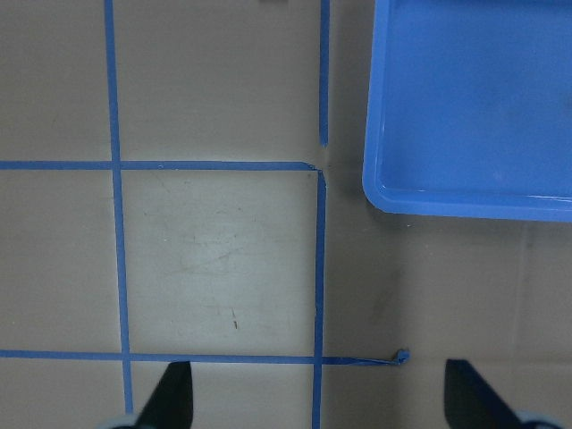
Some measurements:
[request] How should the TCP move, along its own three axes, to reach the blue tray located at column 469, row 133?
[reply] 19.0 cm to the right, 11.5 cm up and 32.5 cm forward in the hand's frame.
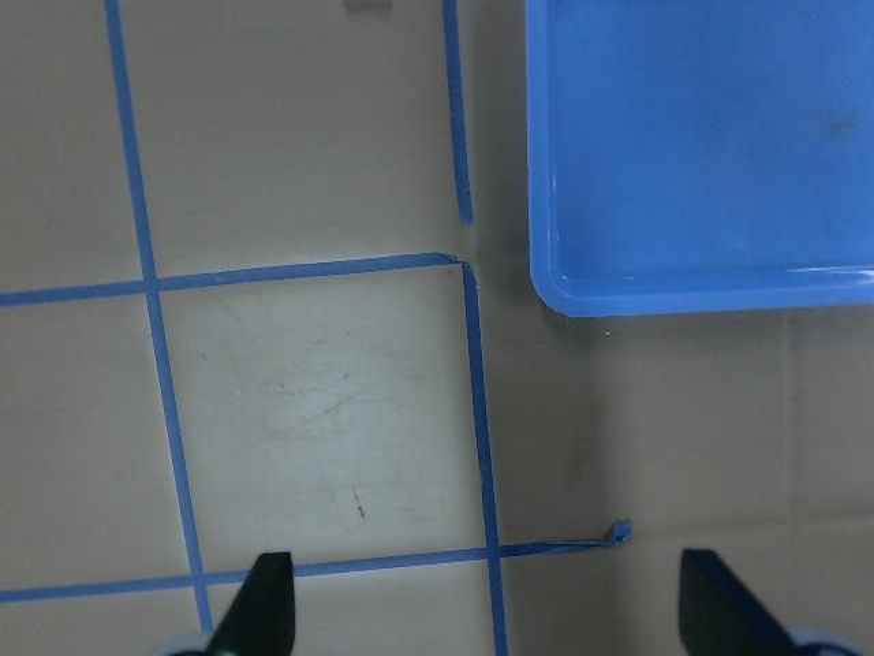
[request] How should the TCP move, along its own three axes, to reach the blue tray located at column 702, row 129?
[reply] 17.6 cm to the right, 16.9 cm up and 32.4 cm forward in the hand's frame.
